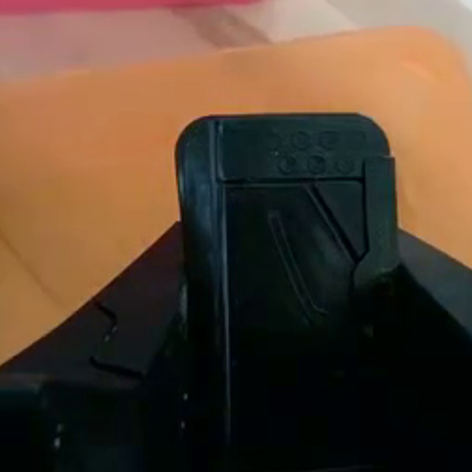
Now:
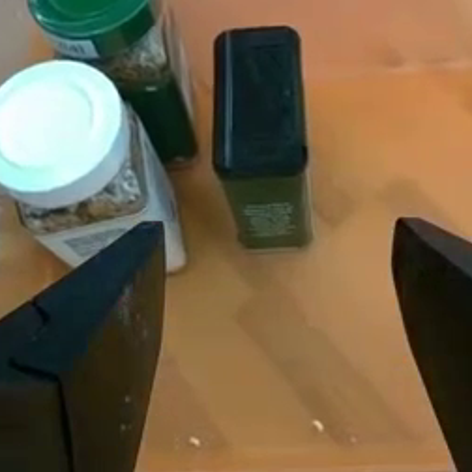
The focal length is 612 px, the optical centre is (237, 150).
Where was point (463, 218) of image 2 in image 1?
hidden
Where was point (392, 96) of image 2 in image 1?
hidden
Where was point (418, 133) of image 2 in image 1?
hidden
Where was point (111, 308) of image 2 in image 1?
on the gripper
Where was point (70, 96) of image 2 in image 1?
out of view
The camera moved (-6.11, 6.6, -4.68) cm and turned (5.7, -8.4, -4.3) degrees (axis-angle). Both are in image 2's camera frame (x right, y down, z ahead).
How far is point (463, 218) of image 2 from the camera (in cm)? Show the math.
Match in image 1: hidden, so can't triangulate
Depth: about 26.4 cm
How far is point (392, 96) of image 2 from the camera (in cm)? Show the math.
Match in image 1: hidden, so can't triangulate
Depth: about 29.5 cm
